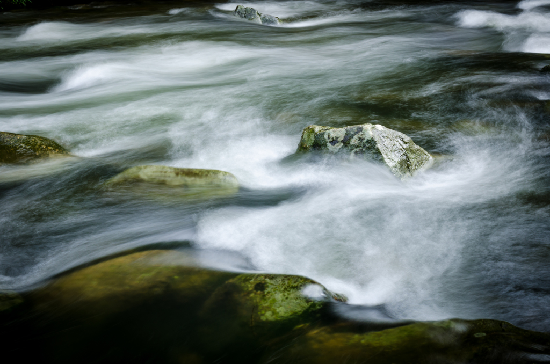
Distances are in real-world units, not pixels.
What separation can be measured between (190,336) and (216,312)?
20 cm

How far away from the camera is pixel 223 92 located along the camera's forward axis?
6750mm

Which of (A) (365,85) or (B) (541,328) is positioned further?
(A) (365,85)

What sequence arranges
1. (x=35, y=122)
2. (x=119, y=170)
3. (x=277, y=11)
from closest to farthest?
(x=119, y=170)
(x=35, y=122)
(x=277, y=11)

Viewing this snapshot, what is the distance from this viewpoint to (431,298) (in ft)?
8.35

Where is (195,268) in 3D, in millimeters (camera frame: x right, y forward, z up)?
(-539, 2723, -590)

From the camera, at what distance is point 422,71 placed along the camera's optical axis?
6883mm

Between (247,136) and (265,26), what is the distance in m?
7.11

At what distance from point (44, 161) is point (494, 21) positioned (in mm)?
10614

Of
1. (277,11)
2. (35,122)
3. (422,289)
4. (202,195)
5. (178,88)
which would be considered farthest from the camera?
(277,11)

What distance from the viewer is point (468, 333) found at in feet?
6.65

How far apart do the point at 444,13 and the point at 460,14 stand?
1.74 ft

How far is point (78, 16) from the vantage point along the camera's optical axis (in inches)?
510

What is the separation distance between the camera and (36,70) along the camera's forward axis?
822 cm

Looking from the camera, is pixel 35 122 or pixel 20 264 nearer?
pixel 20 264

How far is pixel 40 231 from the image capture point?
339 centimetres

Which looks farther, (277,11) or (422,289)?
(277,11)

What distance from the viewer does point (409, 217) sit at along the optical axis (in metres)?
3.39

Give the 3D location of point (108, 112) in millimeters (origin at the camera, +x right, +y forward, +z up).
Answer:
(-2560, 6148, 1068)

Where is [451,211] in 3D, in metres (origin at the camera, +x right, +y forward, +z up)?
(1.51, 3.43, -0.26)

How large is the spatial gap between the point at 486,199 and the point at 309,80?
416 cm

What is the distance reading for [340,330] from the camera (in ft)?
7.07

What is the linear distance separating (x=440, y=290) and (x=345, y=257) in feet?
2.21
